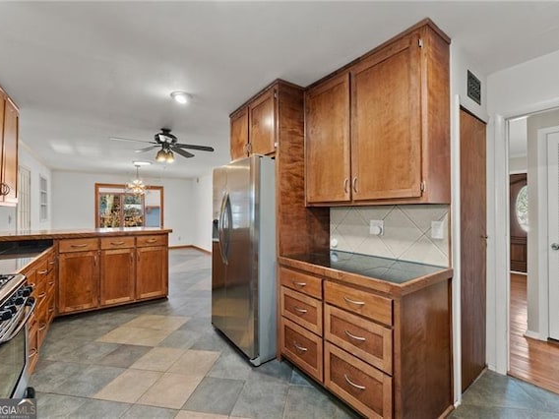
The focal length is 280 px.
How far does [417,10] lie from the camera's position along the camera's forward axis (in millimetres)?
1509

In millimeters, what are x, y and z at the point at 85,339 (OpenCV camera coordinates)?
(-1894, 1274, 2853)

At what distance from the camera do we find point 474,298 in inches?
77.4

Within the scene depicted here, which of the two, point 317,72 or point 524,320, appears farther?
point 524,320

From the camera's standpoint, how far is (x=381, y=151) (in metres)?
1.83

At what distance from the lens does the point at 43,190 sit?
695 centimetres

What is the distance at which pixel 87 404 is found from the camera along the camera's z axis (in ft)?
6.23

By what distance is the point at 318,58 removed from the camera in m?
2.03

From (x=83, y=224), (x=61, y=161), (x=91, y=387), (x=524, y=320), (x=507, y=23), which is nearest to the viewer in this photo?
(x=507, y=23)

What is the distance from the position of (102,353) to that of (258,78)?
108 inches

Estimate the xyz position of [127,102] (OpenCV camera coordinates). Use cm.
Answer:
(-152, -107, 290)

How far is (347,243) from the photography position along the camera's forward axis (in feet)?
8.38

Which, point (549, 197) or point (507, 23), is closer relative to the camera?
point (507, 23)

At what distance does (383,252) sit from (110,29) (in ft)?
7.78

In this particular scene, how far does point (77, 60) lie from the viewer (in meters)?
2.09

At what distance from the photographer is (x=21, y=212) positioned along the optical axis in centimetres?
496

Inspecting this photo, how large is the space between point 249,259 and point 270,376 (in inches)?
35.4

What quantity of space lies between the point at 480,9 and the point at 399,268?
5.02 feet

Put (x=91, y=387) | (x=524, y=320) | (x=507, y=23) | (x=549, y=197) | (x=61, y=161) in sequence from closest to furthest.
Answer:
(x=507, y=23) < (x=91, y=387) < (x=549, y=197) < (x=524, y=320) < (x=61, y=161)

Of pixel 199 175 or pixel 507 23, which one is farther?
pixel 199 175

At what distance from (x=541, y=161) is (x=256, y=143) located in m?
2.75

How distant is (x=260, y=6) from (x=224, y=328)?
257 cm

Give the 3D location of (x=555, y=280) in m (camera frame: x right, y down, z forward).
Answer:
(2.62, 0.68, 2.59)
